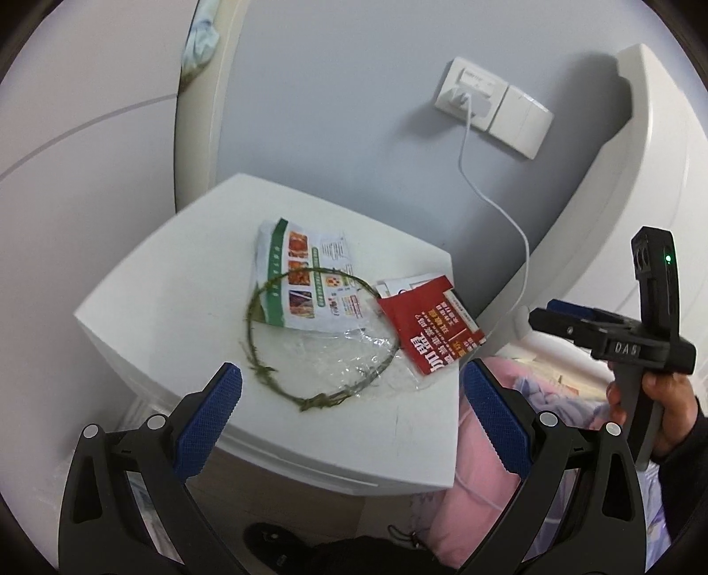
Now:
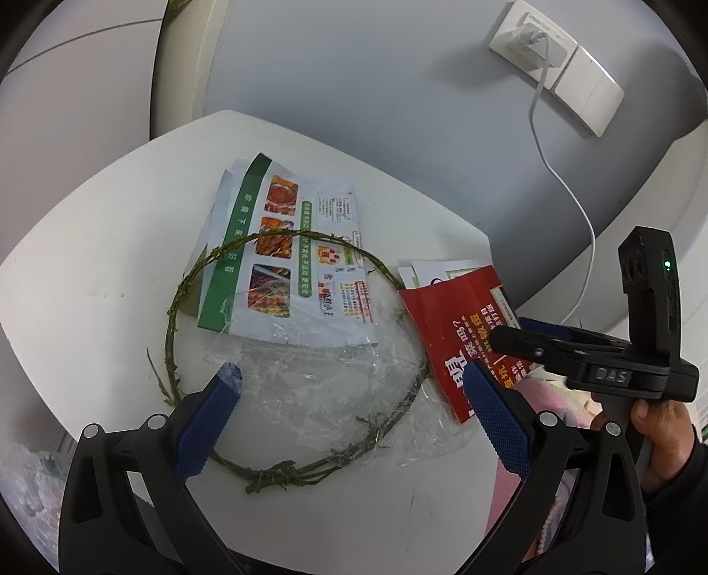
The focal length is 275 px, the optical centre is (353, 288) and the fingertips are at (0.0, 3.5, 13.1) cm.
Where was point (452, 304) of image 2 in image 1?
[415, 304]
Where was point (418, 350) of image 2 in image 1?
[392, 332]
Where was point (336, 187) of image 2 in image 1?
[332, 235]
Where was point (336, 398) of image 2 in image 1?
[344, 358]
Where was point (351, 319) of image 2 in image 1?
[349, 316]
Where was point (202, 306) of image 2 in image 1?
[267, 314]
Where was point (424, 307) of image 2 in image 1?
[394, 308]
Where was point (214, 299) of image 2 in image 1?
[272, 311]
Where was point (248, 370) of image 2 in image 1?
[295, 346]
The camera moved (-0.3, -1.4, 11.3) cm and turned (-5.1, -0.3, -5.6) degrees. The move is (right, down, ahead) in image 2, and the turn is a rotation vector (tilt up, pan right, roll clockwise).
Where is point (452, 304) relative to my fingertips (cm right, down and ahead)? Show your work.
Same point in image 1: (415, 304)
Lens distortion: too large to triangulate
Depth by eye ≈ 18.9 cm
Right of the camera ≈ 7.2 cm
Down from the camera ≈ 1.2 cm
From the fingertips = (right, down, depth) − fingertips = (7.2, 1.2, 18.9) − (0.0, 3.5, 13.1) = (7.2, -2.3, 5.8) cm
Between the fingers? no
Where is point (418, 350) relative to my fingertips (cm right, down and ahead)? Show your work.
Same point in image 1: (392, 332)
Lens distortion: small
With the camera's turn undone = (392, 332) rotated by (5.1, 0.3, 5.6) degrees = (390, 311)
Parallax in y = 311 − 350 = -39 px
Pixels from centre = 311 − 288 = 23 px
Depth = (focal length × move down − pixels from centre × move ahead) / parallax = (275 × (-1.4) − 23 × 11.3) / (-39) = (-385 − 259.9) / (-39) = -644.9 / (-39) = 16.5 cm
Right of the camera = (x − centre x) × depth / focal length = (418 − 353) × 16.5 / 275 = 3.9 cm
Down from the camera = (y − centre y) × depth / focal length = (350 − 288) × 16.5 / 275 = 3.7 cm
From the fingertips = (right, down, depth) − fingertips = (3.9, 3.7, 16.5) − (0.0, 3.5, 13.1) = (3.9, 0.2, 3.4) cm
Between the fingers? no
